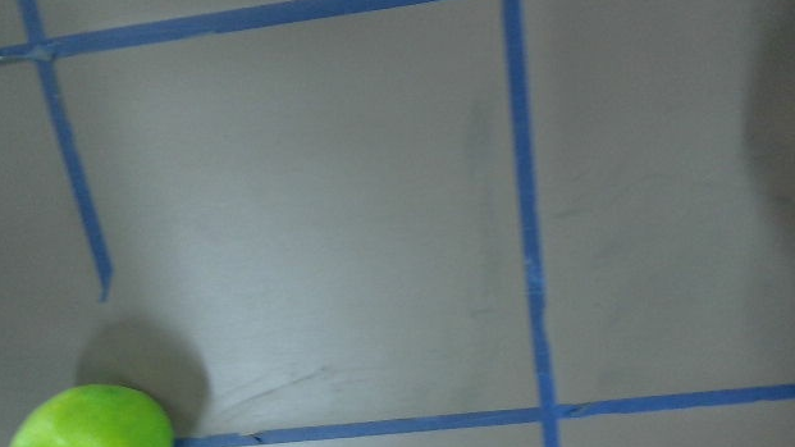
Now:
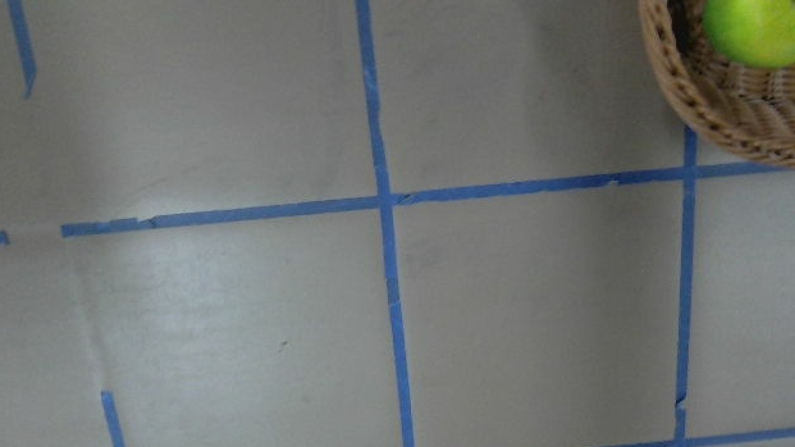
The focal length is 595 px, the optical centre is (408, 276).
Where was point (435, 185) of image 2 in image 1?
[616, 394]
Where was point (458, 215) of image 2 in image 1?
[645, 430]
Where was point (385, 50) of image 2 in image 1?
[556, 235]
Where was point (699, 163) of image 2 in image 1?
out of view
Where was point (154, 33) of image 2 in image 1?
[257, 224]
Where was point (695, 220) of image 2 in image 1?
out of view
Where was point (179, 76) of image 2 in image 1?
[290, 273]
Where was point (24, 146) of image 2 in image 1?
[105, 355]
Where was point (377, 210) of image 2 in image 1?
[538, 424]
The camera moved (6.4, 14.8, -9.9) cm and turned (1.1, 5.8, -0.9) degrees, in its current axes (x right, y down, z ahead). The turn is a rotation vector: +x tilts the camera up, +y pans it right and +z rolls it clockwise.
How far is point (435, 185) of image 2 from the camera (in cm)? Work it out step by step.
Same point in image 1: (616, 394)
Lens distortion: small
Corrected for the turn = (616, 394) rotated by (-1.1, -5.8, 0.9) degrees = (549, 405)
Disparity in y = 405 - 185 = 220 px
Pixels from centre = 405 - 276 = 129 px
Depth = (focal length * move down - pixels from centre * move ahead) / disparity = (595 * 14.8 - 129 * (-9.9)) / 220 = (8806 - (-1277.1)) / 220 = 10083.1 / 220 = 45.8 cm
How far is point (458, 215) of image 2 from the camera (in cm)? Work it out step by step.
Same point in image 1: (645, 430)
Lens distortion: small
Corrected for the turn = (645, 430) rotated by (-1.1, -5.8, 0.9) degrees = (576, 440)
Disparity in y = 440 - 215 = 225 px
Pixels from centre = 440 - 276 = 164 px
Depth = (focal length * move down - pixels from centre * move ahead) / disparity = (595 * 14.8 - 164 * (-9.9)) / 225 = (8806 - (-1623.6)) / 225 = 10429.6 / 225 = 46.4 cm
